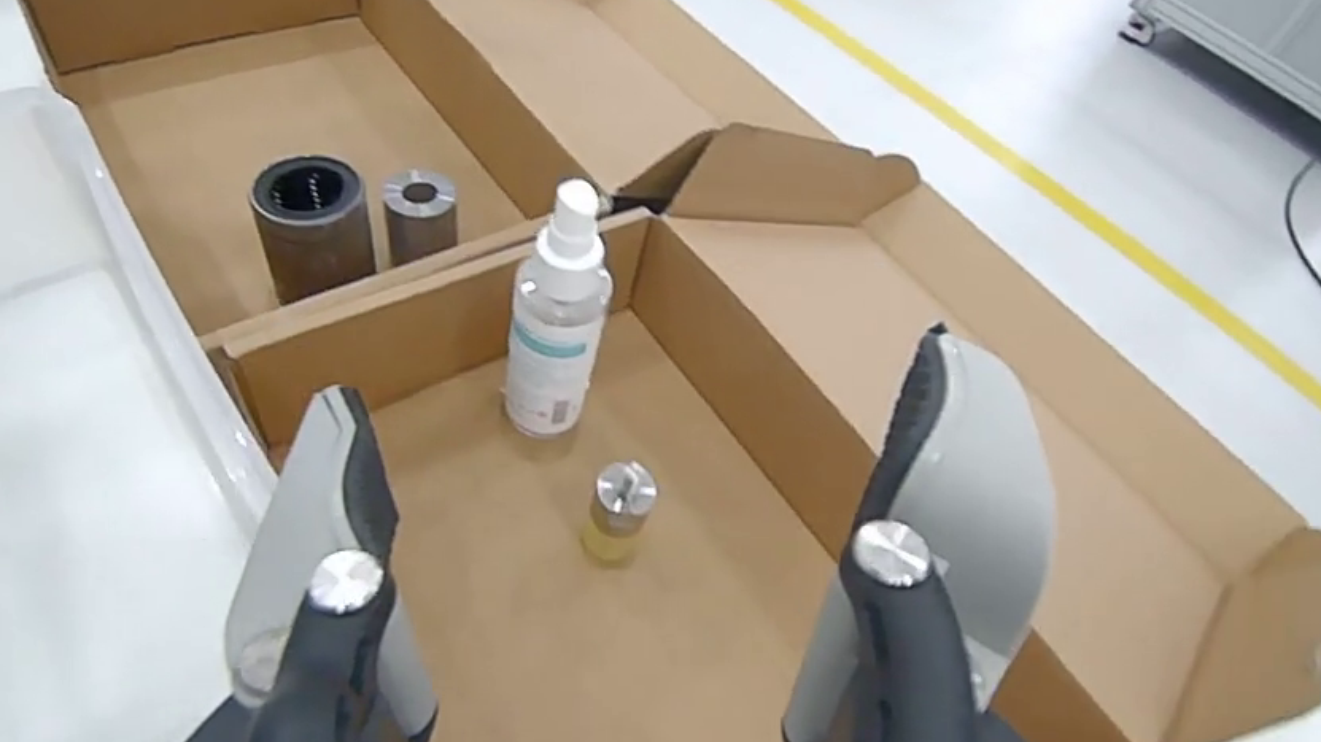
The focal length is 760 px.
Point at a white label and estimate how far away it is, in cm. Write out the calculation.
Pixel: (550, 361)
Opposite edges: (508, 372), (587, 382)
Span in the image = √((587 - 508)² + (382 - 372)²) = 80 px
Physical span ≈ 3.6 cm
Depth = focal length × physical span / span in the image = 760 × 3.6 / 80 = 34.2 cm
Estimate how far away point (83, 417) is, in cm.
34.7
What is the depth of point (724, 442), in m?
0.402
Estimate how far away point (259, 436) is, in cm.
33.6
